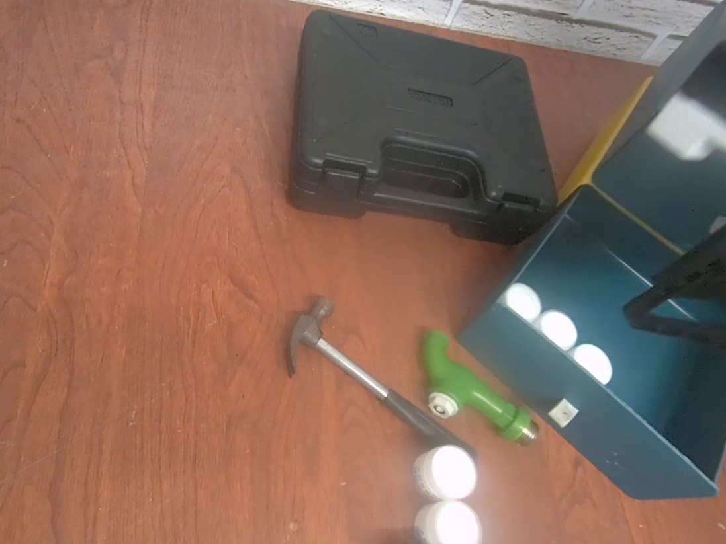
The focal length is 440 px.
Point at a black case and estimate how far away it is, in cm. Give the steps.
Position in the image: (415, 123)
Edges: (298, 107), (544, 149)
Size in the image = √((544 - 298)² + (149 - 107)²) = 250 px
True size ≈ 22.1 cm
Distance from the camera = focal length · true size / size in the image = 440 · 22.1 / 250 = 38.9 cm
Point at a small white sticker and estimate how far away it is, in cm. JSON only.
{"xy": [565, 410], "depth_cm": 34.2}
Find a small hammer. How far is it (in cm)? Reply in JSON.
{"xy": [437, 435], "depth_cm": 34.0}
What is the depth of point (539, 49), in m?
0.568
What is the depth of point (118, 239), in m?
0.370
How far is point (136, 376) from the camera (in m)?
0.329
